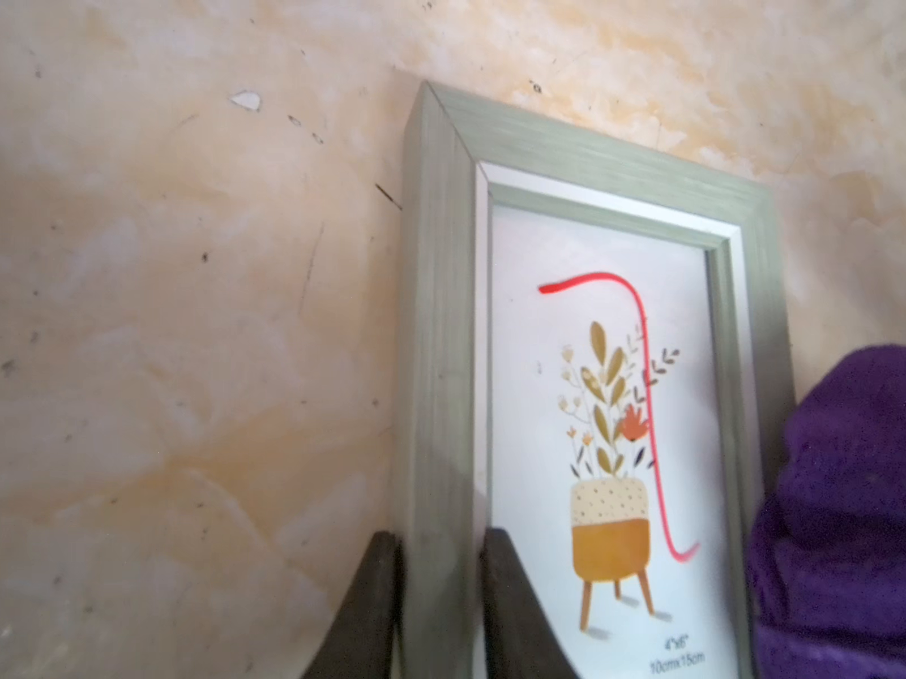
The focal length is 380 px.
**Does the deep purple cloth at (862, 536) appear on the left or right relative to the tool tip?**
From what I can see, right.

